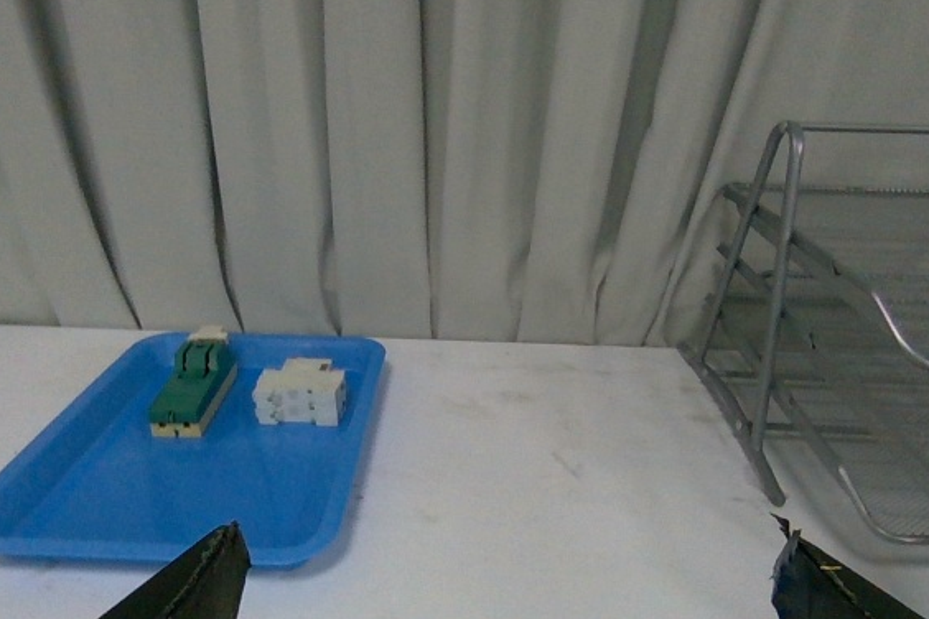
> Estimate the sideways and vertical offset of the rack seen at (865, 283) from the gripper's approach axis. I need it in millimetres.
269 mm right, then 82 mm down
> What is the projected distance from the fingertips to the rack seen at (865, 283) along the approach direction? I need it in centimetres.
roughly 32.8 cm
